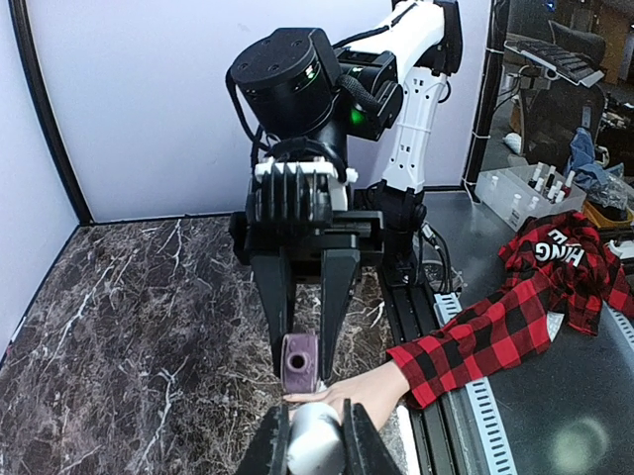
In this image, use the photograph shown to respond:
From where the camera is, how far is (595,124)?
1095 mm

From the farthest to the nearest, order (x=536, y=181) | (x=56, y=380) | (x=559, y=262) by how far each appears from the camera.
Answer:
(x=536, y=181) → (x=559, y=262) → (x=56, y=380)

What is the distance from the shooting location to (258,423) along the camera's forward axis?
394mm

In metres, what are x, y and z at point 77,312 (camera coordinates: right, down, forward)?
(-0.436, 0.139, 0.530)

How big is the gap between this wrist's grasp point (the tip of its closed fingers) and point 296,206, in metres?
0.08

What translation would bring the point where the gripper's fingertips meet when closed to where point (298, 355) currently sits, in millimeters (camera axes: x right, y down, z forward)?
(-8, 12, 93)

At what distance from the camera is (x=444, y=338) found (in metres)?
0.42

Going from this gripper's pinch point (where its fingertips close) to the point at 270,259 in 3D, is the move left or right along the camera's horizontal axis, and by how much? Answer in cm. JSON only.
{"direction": "left", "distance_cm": 2.5}

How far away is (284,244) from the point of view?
0.676 ft

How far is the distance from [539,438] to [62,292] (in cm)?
86.7

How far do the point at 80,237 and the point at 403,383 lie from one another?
2.529 ft

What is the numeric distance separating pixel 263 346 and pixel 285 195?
0.40 metres

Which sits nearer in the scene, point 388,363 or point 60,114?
point 388,363

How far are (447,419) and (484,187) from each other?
0.56 metres

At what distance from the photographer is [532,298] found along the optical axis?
0.46 metres

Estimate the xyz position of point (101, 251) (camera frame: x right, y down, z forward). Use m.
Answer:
(-0.461, 0.029, 0.661)

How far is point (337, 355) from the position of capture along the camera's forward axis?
1.543 ft

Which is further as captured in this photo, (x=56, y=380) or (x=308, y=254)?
(x=56, y=380)

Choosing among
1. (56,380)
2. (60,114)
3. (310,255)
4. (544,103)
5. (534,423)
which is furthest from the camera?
(544,103)

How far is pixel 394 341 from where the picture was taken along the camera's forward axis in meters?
0.48

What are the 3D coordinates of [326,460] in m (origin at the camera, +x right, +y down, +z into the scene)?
(0.004, 0.049, 0.064)

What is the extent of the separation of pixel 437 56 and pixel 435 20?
6.1cm

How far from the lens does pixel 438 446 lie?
35.4 cm

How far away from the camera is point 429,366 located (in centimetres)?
40.2

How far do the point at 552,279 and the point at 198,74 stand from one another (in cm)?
76.4

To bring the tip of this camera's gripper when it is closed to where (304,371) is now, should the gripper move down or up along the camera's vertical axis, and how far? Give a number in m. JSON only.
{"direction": "down", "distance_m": 0.021}
